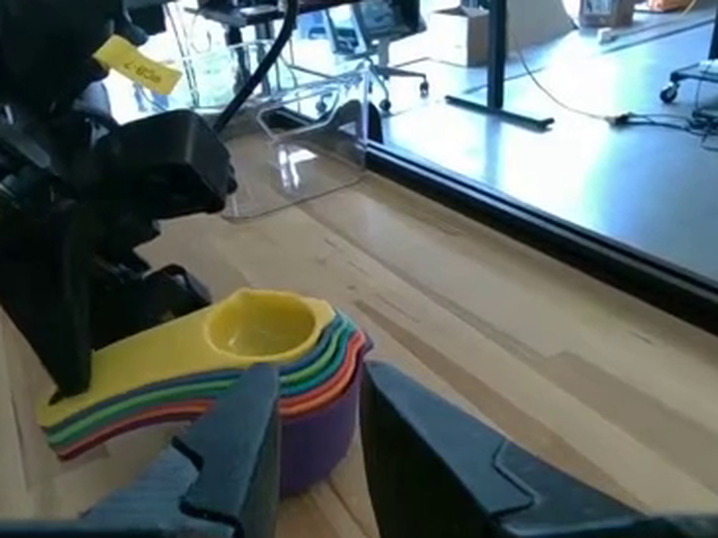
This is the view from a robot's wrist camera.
1. Tell me the distance from the camera to the spot at (622, 119). Tell me briefly.
Approximately 123.6 in.
2. Tell me the distance from the camera to the spot at (294, 377). Tell me briefly.
Approximately 10.8 in.
3. Tell me the distance from the camera to the spot at (413, 48). Tell me briefly.
Approximately 167.0 in.
4. Tell me the distance from the camera to the spot at (358, 253). Tell me briefly.
Approximately 19.8 in.
5. Tell me the distance from the camera to the spot at (456, 142). Tell me briefly.
Approximately 122.6 in.
6. Tell me the distance from the camera to the spot at (604, 485). Tell me briefly.
Approximately 11.7 in.
7. Would you say the spot at (387, 253) sits under 10 in away from the camera? Reply YES or NO.
NO
8. Between the spot at (294, 377) and the spot at (604, 485), how far is it? Tell me briefly.
Roughly 5.7 in.
